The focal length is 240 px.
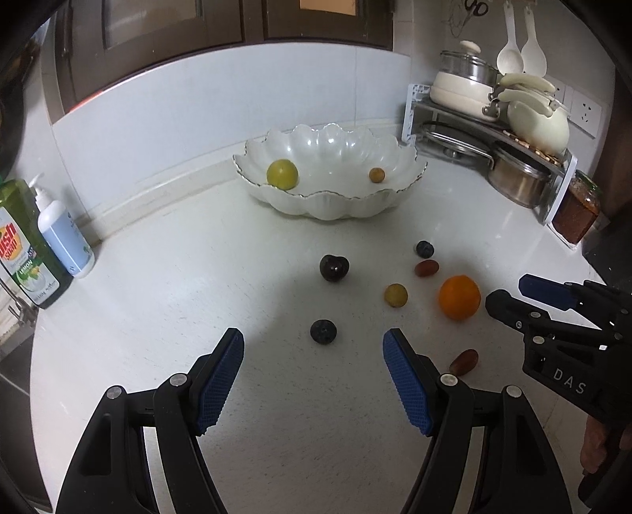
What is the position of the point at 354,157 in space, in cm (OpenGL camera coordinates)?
(7.6, 20.5, -41.7)

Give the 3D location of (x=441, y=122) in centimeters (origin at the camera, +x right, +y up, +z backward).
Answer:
(36.5, 41.7, -53.5)

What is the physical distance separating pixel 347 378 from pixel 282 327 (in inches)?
2.96

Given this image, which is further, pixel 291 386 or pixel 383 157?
pixel 383 157

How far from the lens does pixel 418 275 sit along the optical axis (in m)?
0.25

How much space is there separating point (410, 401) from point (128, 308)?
30.2 cm

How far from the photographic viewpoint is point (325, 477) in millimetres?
128

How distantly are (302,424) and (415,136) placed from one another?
63.9cm

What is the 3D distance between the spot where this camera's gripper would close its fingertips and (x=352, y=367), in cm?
8.3

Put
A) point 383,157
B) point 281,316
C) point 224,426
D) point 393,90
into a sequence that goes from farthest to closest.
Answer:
1. point 393,90
2. point 383,157
3. point 281,316
4. point 224,426

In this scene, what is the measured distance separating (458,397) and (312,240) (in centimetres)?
25.0

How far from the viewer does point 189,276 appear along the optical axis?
260 mm

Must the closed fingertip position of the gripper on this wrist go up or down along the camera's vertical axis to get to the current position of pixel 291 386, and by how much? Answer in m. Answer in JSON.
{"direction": "down", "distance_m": 0.062}

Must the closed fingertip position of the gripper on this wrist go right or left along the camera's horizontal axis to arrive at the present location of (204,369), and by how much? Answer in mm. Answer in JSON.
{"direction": "left", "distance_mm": 40}

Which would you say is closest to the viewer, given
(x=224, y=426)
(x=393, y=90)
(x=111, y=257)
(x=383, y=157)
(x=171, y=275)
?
(x=224, y=426)

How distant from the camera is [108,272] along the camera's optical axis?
10.60 inches

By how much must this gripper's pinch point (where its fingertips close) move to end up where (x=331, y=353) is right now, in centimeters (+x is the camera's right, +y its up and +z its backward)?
(1.5, -3.8, -6.9)

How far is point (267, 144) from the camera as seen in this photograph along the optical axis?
15.23 inches

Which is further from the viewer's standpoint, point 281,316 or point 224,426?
point 281,316

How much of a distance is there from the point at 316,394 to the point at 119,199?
43.8 centimetres

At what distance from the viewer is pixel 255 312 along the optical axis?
228 millimetres

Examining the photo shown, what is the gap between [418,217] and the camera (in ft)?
1.06

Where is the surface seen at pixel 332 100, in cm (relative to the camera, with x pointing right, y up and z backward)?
(3.9, 34.9, -42.0)

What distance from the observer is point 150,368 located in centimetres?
18.3

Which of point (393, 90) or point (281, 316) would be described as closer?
point (281, 316)

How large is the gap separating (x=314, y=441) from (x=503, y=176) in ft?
1.84

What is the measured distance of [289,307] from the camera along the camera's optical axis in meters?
0.23
